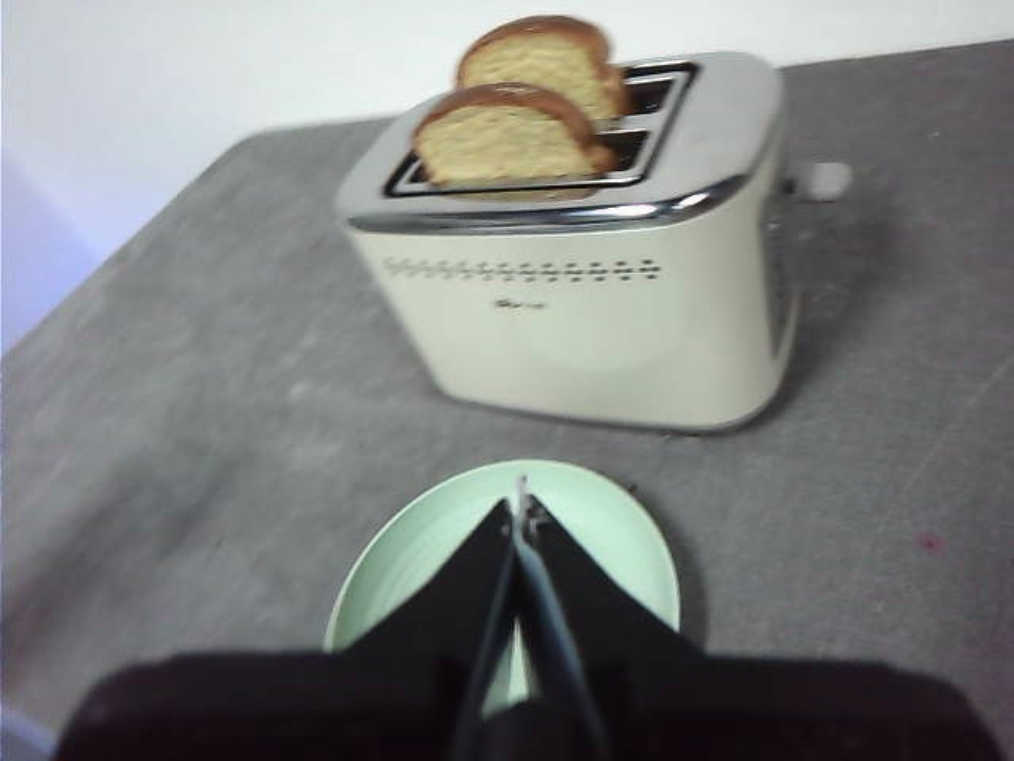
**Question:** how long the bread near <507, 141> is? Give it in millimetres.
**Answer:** Roughly 99 millimetres

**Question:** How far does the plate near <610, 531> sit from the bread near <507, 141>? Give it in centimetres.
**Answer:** Roughly 22.5 centimetres

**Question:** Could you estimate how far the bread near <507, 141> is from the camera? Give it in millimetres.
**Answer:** Roughly 368 millimetres

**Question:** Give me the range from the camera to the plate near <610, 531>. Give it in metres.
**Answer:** Roughly 0.416 metres

